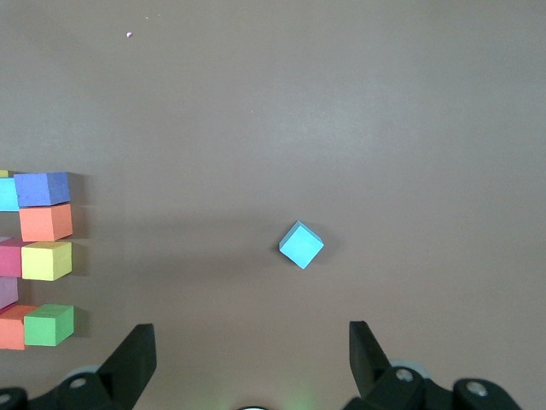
**How far is the spot at 316,383 from where the picture was taken? A rough figure will do.**
Its depth is about 71 cm.

**So how far away from us is the spot at 208,213 in this picture? A rough figure will do.**
That's 66 cm.

**In three-dimensional space, how far apart are the spot at 393,79 and the spot at 316,383? A rough figure will do.**
I get 64 cm.

**Compute the depth of the spot at 217,49 in camera coordinates. A rough figure will do.**
62 cm from the camera.

**the spot at 334,248 further than 100 cm from cam
Answer yes or no.**
no

